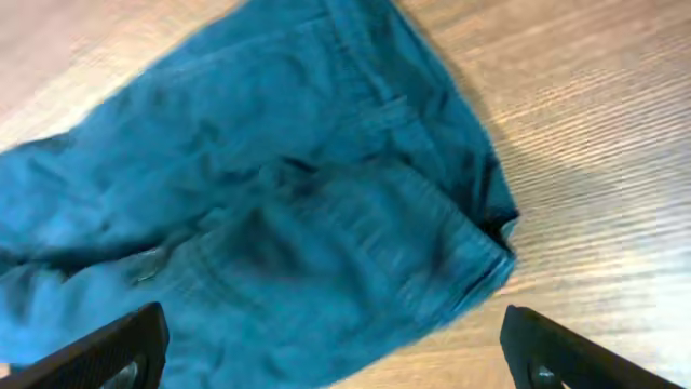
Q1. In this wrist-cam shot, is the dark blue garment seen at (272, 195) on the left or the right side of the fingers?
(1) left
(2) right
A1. (1)

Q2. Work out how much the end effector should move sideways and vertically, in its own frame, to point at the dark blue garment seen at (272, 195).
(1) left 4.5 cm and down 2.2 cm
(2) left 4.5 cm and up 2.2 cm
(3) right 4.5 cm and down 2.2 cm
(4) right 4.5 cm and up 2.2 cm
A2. (1)

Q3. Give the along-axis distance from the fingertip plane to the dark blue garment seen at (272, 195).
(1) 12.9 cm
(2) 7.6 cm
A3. (1)

